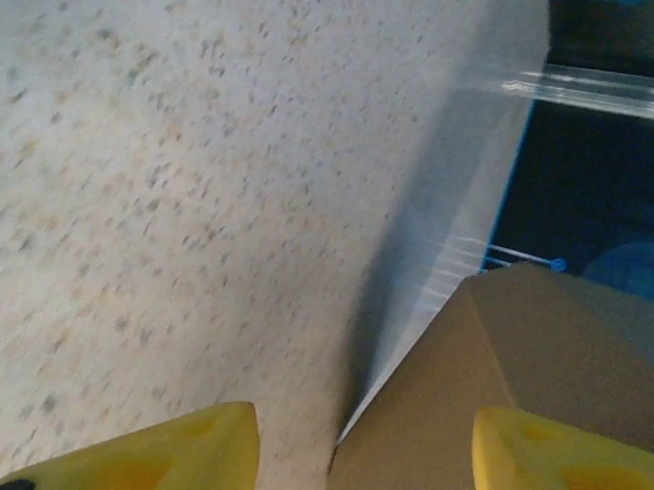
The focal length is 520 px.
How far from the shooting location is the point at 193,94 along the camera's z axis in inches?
5.92

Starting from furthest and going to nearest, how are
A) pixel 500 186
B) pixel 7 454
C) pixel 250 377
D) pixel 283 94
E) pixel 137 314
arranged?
pixel 500 186
pixel 250 377
pixel 283 94
pixel 137 314
pixel 7 454

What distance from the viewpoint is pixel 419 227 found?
1.249 feet

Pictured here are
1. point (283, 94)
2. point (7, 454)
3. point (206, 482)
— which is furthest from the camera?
point (283, 94)

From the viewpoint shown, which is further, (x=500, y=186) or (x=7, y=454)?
(x=500, y=186)

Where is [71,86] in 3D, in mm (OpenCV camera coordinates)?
(-57, -35, 118)

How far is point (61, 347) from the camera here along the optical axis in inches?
5.33

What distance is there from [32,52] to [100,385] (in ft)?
0.30

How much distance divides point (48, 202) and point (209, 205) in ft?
0.18

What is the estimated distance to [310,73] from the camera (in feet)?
0.66

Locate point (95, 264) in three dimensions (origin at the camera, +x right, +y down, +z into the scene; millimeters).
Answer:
(-60, 5, 138)

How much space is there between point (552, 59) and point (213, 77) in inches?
26.75

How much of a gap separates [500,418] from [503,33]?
0.44 meters

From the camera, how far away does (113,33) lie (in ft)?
0.41

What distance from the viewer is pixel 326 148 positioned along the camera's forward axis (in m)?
0.23

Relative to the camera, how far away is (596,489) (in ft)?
0.22

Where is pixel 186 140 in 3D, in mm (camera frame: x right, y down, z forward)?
(-41, -31, 153)

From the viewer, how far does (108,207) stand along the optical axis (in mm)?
136

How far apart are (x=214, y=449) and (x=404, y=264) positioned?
30.7 cm

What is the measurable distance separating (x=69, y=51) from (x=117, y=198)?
0.123ft

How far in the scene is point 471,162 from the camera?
0.47 meters

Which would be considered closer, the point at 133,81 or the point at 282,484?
the point at 133,81

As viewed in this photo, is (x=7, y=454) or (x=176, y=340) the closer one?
(x=7, y=454)
